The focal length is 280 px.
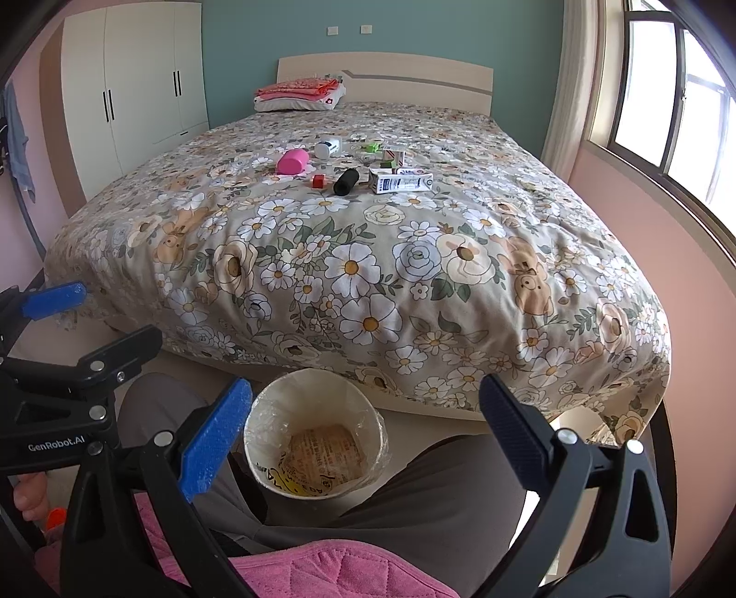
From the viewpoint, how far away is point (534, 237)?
43.2 centimetres

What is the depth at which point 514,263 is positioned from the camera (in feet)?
1.232

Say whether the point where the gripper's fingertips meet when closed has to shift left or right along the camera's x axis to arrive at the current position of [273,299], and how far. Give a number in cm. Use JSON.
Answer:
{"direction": "left", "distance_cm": 13.0}

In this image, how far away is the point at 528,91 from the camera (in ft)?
4.895

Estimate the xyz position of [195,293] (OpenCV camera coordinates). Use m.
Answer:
(-0.278, -0.014, 0.404)

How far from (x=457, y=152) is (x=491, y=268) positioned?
0.666 m

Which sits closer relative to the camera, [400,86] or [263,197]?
[263,197]

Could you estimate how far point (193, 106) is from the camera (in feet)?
6.185

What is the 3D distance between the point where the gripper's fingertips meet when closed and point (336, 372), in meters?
0.415

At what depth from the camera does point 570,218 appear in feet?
1.683

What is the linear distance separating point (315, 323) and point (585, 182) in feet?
6.533

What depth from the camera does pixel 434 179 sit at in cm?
58.3

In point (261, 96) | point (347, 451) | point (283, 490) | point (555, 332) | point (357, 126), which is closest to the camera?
point (555, 332)

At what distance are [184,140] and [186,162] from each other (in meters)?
1.852

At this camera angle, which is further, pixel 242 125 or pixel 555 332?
pixel 242 125

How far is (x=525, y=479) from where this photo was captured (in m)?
0.067

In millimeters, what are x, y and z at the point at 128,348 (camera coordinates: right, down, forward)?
(-108, 22, 95)

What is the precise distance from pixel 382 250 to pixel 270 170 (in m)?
0.450

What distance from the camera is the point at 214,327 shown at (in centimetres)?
47.0

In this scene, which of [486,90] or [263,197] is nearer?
[263,197]

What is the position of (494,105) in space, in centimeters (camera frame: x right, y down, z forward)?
(104.2, -156.9, 167.6)

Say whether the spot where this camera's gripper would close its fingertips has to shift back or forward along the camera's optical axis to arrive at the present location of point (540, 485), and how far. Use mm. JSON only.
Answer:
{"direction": "back", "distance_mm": 70}

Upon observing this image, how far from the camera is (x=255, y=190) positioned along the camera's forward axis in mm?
515

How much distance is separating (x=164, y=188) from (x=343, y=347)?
677 millimetres

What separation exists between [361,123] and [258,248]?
3.709 feet

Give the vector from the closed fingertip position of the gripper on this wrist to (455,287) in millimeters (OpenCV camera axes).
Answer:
(114, -54, 214)

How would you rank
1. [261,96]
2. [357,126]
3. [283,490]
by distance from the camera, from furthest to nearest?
[261,96] → [357,126] → [283,490]
